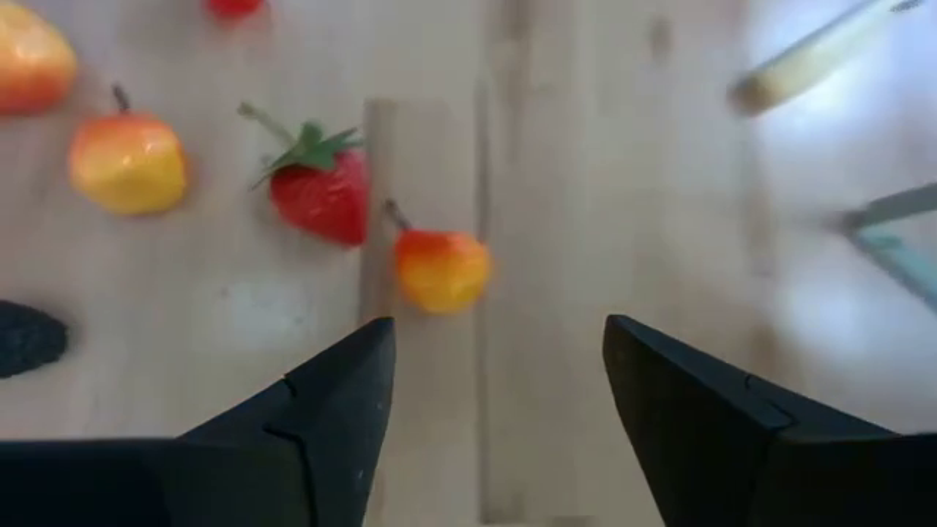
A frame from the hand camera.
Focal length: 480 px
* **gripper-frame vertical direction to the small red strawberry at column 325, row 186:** up
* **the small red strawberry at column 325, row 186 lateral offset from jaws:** 53 mm to the left
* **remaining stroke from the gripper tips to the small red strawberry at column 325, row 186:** 48 mm
